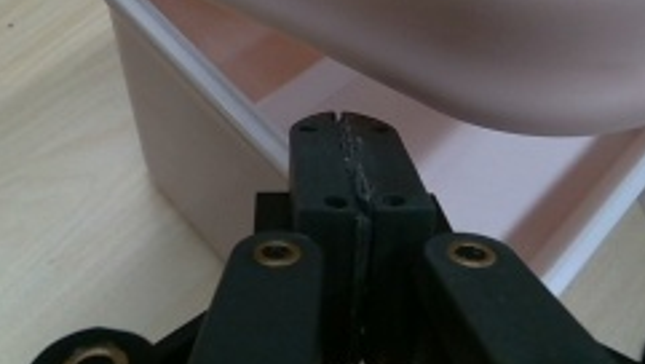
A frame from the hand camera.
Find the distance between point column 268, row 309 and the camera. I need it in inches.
Roughly 2.6in from the viewpoint.
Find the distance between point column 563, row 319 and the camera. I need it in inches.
Roughly 2.6in from the viewpoint.
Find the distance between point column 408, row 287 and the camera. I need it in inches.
Roughly 3.3in from the viewpoint.
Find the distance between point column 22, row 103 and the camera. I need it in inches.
Roughly 10.9in from the viewpoint.
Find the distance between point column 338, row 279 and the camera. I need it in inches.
Roughly 3.3in from the viewpoint.
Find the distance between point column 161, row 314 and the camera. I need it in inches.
Roughly 9.6in from the viewpoint.
